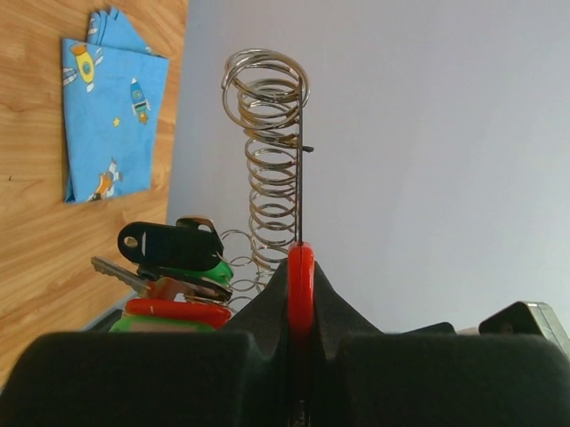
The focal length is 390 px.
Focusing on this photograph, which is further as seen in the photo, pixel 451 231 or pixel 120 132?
pixel 451 231

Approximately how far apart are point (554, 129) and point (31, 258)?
809 millimetres

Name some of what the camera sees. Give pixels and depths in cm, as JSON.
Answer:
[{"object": "keys", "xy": [176, 287], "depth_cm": 18.6}, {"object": "black tag", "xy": [168, 243], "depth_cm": 20.1}, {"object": "blue cloth", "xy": [109, 116], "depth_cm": 43.8}]

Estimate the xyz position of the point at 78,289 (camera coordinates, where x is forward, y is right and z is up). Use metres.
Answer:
(0.456, -0.240, -0.089)

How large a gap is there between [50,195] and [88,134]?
2.85 inches

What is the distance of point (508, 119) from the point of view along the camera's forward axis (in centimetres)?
67.5

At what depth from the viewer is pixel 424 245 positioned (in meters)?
0.727

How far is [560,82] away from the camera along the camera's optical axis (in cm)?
65.6

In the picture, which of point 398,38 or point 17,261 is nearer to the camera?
point 17,261

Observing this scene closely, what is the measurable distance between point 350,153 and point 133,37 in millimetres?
402

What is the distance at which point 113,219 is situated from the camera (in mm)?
512

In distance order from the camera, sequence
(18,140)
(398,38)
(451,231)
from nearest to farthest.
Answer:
(18,140)
(398,38)
(451,231)

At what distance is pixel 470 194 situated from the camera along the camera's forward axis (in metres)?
0.703

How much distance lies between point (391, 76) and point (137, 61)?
0.431 meters

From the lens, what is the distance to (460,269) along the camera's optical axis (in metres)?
0.728

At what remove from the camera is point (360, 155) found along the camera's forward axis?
0.710 metres

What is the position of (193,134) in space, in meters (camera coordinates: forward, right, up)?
(0.725, -0.169, 0.146)

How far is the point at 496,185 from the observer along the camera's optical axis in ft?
2.282
